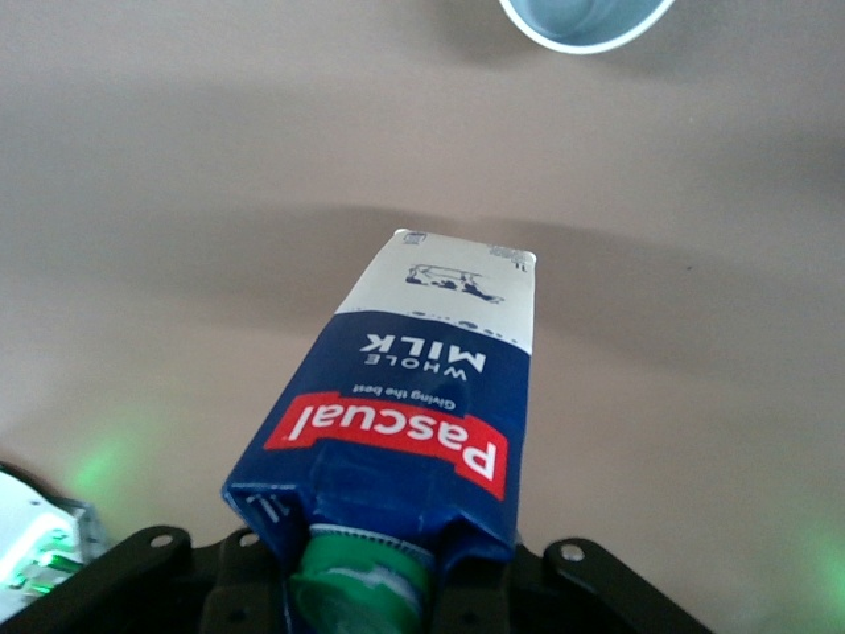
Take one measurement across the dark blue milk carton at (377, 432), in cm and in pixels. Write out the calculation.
True size ~ 6.0 cm
Edges: (264, 422), (521, 446)
Size in pixels = sqrt((521 - 264)**2 + (446 - 422)**2) = 258 px
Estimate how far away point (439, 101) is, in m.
0.322
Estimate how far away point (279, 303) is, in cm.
41.1
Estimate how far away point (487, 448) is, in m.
0.112
